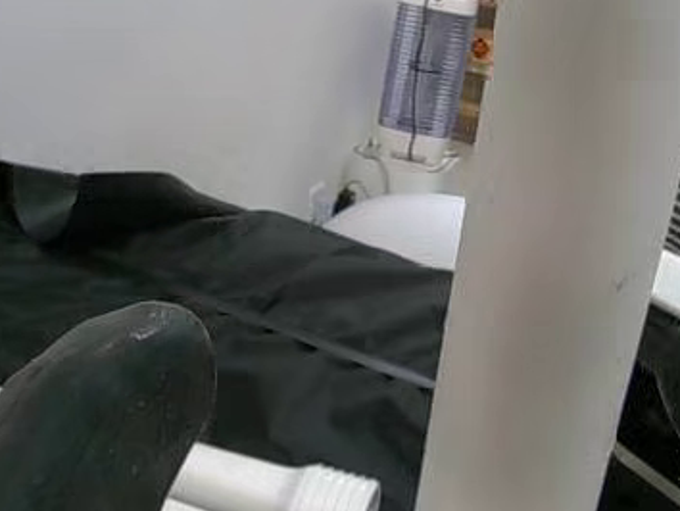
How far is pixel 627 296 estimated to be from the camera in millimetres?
126

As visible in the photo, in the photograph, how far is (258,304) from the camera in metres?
0.729

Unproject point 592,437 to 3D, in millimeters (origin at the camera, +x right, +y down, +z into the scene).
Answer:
(45, 32, 135)

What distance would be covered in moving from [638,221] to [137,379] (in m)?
0.082

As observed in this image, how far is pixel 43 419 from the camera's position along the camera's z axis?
0.068 meters

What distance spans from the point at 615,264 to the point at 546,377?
0.022 meters

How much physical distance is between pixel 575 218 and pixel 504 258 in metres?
0.013

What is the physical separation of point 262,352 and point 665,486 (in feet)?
1.634

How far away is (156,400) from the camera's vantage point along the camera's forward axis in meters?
0.084

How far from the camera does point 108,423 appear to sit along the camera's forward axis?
0.073m

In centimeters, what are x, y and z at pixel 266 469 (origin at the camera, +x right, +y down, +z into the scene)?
(-4.0, 11.6, 41.9)

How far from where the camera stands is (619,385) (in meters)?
0.134

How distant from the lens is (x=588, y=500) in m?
0.143

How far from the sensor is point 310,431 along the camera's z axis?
0.543m

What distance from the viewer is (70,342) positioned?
0.268ft

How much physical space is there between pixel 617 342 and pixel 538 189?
0.100 feet

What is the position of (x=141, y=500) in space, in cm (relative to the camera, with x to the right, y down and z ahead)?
(-2.0, 2.5, 7.8)
